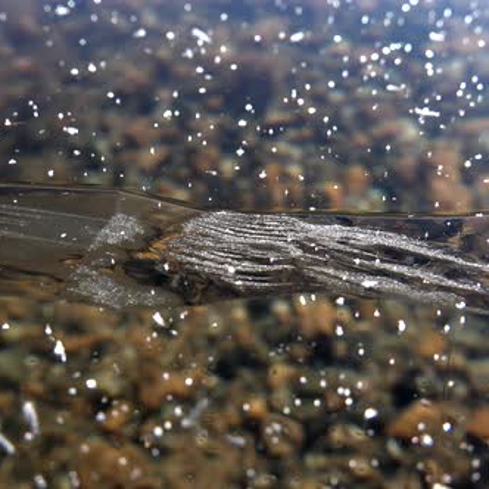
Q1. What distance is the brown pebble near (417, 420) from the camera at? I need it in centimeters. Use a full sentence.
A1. From the viewpoint of this photo, the brown pebble near (417, 420) is 65.3 cm away.

